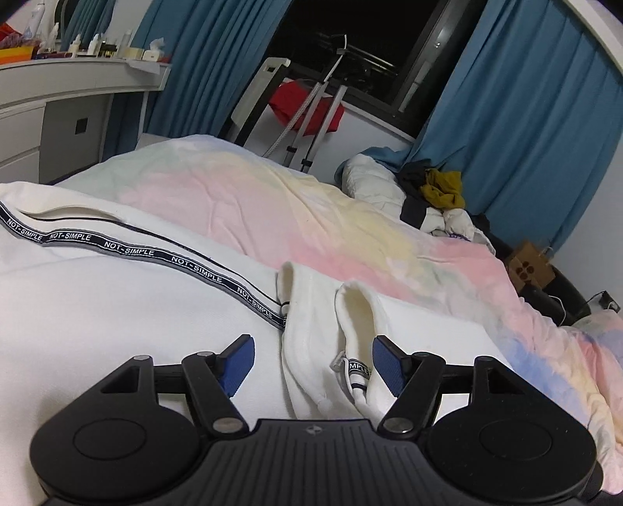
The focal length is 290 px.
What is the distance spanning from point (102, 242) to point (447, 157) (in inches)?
69.54

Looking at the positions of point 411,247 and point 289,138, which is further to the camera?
point 289,138

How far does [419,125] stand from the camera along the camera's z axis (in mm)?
1637

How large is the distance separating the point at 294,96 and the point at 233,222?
1.31 meters

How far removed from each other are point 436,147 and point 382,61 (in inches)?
27.39

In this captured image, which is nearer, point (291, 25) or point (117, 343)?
point (117, 343)

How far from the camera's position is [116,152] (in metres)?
1.54

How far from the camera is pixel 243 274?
0.26m

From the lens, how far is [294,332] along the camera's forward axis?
0.810 ft

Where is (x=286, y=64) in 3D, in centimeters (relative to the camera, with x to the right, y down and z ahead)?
(-12.9, -91.3, 103.5)

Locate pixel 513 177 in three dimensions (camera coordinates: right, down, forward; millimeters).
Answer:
(1289, -617, 1502)

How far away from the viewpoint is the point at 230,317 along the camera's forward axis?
8.52 inches

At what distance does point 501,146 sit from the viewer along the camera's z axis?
144.1 cm

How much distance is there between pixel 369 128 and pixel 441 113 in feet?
1.49

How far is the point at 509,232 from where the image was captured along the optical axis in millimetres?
1693

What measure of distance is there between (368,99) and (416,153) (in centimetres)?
49.1

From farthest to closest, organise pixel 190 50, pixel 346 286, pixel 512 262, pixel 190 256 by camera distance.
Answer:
pixel 512 262
pixel 190 50
pixel 346 286
pixel 190 256

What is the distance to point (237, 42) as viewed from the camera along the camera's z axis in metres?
1.29

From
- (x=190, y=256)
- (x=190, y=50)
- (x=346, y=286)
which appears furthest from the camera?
(x=190, y=50)

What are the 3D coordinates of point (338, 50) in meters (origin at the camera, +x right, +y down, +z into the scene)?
(0.109, -1.092, 1.119)

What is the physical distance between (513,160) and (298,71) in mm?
1495

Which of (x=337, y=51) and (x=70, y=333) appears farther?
(x=337, y=51)

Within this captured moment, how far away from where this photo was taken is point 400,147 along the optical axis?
5.278 feet
